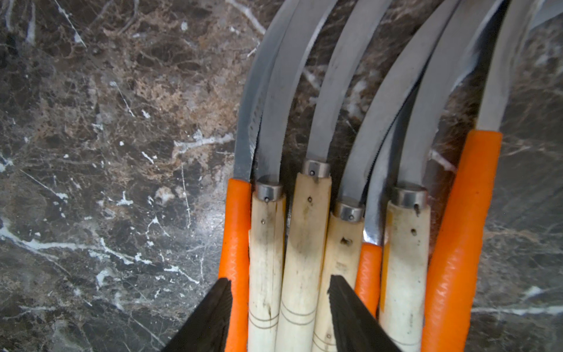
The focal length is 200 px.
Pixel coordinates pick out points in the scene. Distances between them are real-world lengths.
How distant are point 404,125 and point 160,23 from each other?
150 mm

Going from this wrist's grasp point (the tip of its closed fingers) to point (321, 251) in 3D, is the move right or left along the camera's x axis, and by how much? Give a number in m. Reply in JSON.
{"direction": "right", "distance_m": 0.023}

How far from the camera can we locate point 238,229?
0.129 metres

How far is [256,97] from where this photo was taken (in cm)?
11.5

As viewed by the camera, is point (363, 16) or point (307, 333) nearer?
point (363, 16)

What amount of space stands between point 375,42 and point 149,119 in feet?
0.472

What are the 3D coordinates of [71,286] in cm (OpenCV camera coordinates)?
(-19.6, 9.8, 18.4)

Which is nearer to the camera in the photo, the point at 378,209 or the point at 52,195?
the point at 378,209

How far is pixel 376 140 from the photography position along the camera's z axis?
0.346ft

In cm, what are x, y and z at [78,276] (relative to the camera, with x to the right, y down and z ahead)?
(-18.5, 8.6, 17.9)

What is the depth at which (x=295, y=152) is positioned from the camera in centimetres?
12.4

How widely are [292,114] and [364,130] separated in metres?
0.042

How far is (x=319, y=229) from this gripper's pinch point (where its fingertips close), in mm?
34

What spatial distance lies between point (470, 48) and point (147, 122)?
185mm

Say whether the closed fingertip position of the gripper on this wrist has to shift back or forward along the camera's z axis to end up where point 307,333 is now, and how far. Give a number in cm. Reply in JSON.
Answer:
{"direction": "forward", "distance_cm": 2.4}

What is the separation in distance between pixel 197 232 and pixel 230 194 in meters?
0.048

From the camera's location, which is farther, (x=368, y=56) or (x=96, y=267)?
(x=96, y=267)

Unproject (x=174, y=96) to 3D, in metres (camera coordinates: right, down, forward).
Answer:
(-0.068, -0.046, 0.125)

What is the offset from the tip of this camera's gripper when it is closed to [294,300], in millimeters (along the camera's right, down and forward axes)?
(7, 18, 21)

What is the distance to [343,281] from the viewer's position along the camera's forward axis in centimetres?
8.7

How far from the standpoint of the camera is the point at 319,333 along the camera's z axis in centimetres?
12.5

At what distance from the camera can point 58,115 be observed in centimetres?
14.0

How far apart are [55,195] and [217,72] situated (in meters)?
0.167

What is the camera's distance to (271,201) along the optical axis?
0.113 metres

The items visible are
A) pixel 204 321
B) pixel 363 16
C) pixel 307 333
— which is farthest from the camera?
pixel 307 333

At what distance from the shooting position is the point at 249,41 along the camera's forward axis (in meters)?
0.111

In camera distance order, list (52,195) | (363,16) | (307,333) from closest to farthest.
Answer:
(363,16), (307,333), (52,195)
